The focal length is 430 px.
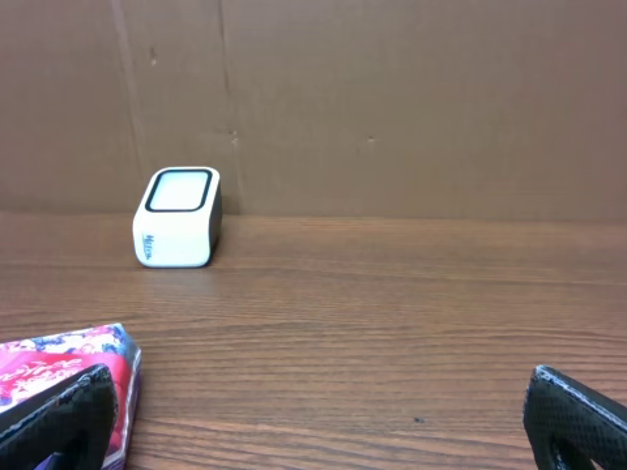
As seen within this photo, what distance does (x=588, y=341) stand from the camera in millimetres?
373

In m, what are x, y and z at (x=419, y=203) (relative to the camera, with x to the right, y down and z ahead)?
(0.157, -0.047, 0.623)

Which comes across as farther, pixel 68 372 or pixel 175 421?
pixel 175 421

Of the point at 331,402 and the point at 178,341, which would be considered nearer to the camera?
the point at 331,402

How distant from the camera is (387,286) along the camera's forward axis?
0.461 m

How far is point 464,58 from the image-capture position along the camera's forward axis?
53.2 centimetres

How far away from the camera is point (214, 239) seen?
53.2 centimetres

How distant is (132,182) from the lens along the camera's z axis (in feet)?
2.138

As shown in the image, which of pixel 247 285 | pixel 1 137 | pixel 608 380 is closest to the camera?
pixel 608 380

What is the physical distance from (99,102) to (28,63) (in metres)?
0.107

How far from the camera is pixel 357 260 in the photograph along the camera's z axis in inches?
20.23

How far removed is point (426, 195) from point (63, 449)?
585 millimetres

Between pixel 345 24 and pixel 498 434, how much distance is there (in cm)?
47.6

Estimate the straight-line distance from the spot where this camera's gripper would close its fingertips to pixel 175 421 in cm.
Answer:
25.5

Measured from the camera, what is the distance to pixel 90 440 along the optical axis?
8.6 cm

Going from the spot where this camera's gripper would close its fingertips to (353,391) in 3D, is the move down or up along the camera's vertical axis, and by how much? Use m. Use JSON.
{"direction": "down", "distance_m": 0.087}

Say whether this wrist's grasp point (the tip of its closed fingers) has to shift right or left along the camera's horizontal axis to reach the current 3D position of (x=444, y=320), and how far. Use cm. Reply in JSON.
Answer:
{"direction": "right", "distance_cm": 12.6}

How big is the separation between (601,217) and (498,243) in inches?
7.48

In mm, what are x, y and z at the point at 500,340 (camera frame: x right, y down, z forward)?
(169, 95, 379)

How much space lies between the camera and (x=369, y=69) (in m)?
0.550

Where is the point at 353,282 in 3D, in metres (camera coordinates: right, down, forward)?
(0.044, 0.053, 0.471)

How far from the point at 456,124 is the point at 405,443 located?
1.400 ft

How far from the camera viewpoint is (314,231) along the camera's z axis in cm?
59.0

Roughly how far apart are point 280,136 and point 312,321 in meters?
0.297

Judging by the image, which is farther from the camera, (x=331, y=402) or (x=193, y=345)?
(x=193, y=345)

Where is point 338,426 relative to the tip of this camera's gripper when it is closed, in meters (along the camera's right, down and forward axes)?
(0.017, 0.101, 0.205)

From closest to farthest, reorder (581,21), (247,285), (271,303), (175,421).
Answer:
(175,421)
(271,303)
(247,285)
(581,21)
